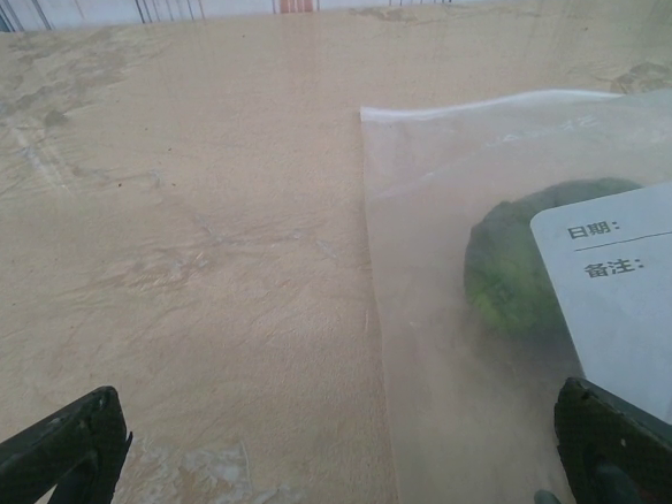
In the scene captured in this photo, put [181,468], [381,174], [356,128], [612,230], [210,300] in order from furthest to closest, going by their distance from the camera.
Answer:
[356,128], [381,174], [210,300], [181,468], [612,230]

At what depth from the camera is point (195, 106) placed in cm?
28.9

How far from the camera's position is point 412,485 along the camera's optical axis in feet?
0.48

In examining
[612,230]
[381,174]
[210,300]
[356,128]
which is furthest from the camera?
[356,128]

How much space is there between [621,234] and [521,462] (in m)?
0.08

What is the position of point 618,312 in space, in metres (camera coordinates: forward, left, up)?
(0.111, -0.070, -0.015)

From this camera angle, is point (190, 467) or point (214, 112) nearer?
point (190, 467)

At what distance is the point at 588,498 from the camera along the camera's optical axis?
8.3cm

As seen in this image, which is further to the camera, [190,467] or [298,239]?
[298,239]

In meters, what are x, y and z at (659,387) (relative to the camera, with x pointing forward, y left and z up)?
(0.097, -0.070, -0.029)

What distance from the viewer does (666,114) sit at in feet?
0.88

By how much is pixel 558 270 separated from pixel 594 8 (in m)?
0.34

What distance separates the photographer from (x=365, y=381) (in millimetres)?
169

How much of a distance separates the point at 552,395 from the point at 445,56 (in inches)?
9.64

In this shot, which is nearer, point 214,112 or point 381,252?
point 381,252

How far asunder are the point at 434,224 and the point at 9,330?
0.638 ft

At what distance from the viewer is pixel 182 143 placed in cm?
26.4

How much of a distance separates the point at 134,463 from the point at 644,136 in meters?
0.30

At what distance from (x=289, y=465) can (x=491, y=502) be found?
6.7cm

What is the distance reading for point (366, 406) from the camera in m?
0.16

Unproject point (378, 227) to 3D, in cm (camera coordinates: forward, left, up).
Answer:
(21.8, -2.0, 1.2)

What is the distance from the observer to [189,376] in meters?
0.17

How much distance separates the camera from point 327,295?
0.19 meters
